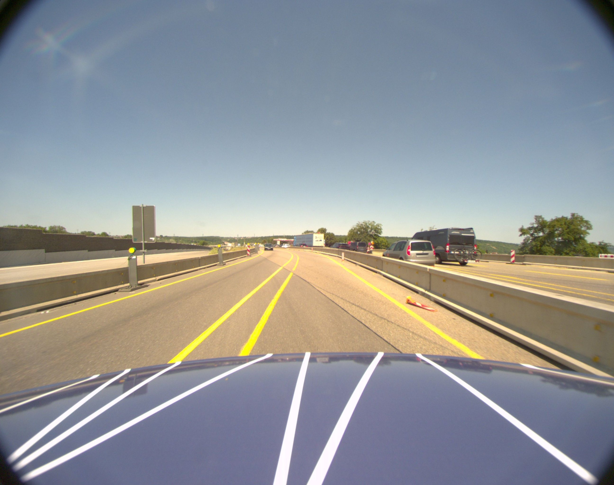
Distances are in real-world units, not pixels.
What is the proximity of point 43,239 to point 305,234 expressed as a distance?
44.9 metres

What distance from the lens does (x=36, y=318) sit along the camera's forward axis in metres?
5.19

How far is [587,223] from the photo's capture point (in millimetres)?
44439

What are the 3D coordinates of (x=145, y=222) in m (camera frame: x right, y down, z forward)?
(-8.75, -1.22, 11.61)

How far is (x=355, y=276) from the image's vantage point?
9.94m

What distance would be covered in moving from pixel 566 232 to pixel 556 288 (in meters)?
57.2

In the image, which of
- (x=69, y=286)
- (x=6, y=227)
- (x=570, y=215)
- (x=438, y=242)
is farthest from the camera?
(x=570, y=215)

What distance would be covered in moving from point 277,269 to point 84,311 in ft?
27.0

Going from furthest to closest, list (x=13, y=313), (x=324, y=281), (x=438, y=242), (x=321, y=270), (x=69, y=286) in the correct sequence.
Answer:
(x=438, y=242) → (x=321, y=270) → (x=324, y=281) → (x=69, y=286) → (x=13, y=313)

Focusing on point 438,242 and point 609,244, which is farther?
point 609,244

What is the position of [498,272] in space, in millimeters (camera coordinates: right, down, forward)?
(10453, 1500, 11875)

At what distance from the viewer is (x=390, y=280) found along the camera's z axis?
320 inches

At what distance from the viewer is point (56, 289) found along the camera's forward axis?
5698 millimetres

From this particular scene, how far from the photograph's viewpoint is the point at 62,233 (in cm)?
3693

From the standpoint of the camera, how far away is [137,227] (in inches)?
460

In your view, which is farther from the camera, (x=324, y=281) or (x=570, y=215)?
(x=570, y=215)

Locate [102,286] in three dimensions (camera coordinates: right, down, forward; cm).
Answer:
(-659, 134, 690)

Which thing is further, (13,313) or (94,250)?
(94,250)

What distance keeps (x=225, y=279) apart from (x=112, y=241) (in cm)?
5965

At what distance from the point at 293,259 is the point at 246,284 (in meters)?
11.1

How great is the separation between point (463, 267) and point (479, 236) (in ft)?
7.10

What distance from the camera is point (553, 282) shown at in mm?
8506

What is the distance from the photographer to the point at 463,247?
1334cm
